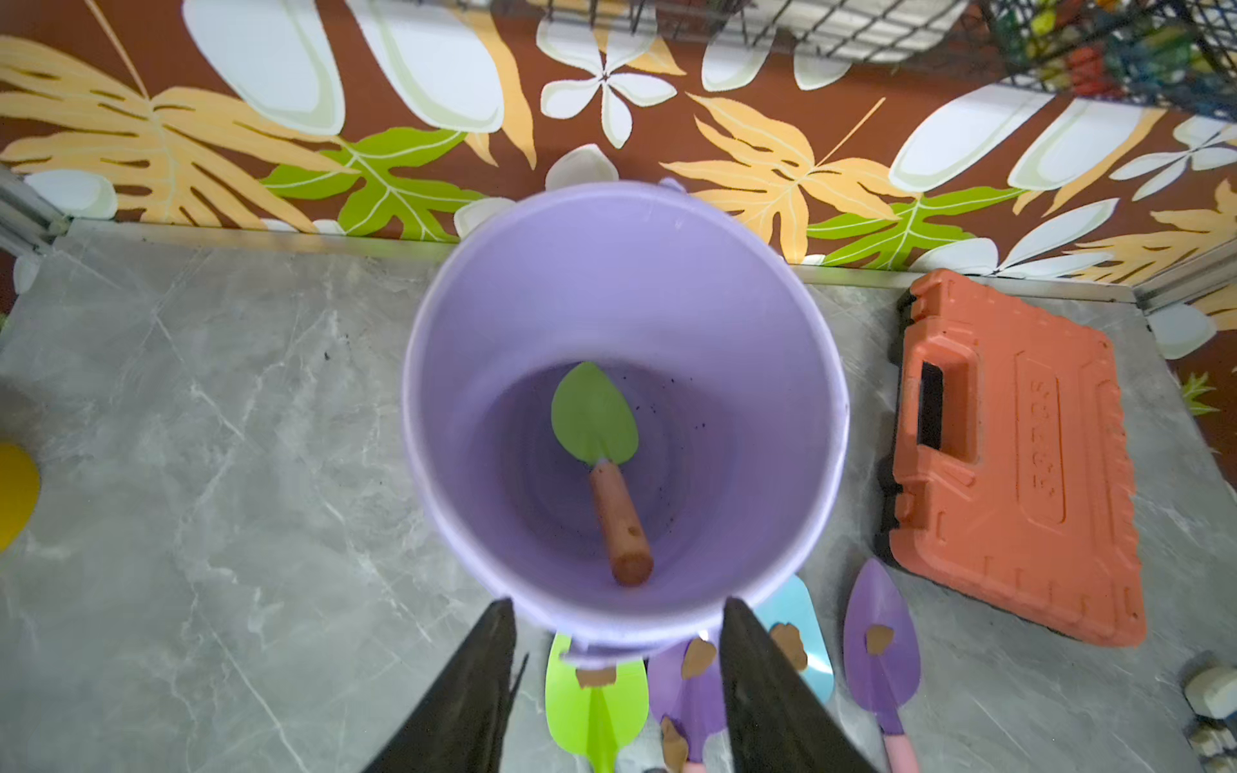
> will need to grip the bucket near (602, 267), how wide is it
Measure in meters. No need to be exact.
About 0.21m.
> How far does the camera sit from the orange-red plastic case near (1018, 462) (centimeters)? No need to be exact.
About 35cm.
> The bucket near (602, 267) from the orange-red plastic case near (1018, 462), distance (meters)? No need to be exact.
About 0.37m.
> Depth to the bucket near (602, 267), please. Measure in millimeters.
About 265mm.
